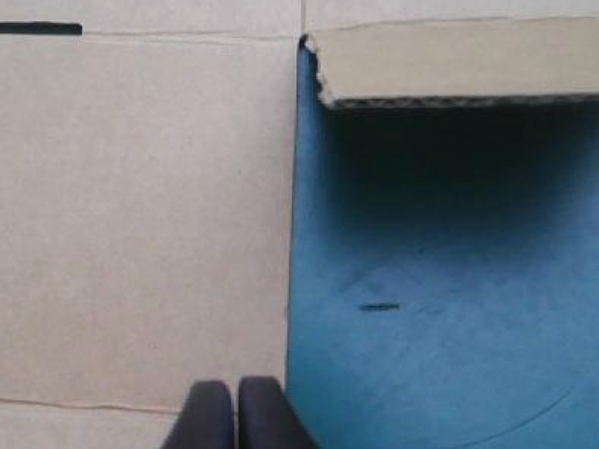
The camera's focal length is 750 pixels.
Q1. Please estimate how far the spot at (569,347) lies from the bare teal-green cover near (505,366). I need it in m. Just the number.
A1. 0.016

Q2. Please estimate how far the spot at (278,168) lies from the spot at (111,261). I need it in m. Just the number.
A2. 0.049

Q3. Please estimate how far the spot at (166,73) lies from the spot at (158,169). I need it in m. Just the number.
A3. 0.027

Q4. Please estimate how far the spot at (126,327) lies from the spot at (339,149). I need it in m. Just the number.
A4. 0.071

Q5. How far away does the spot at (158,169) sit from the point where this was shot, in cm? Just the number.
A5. 19.4

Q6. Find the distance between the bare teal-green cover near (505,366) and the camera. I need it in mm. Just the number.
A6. 185

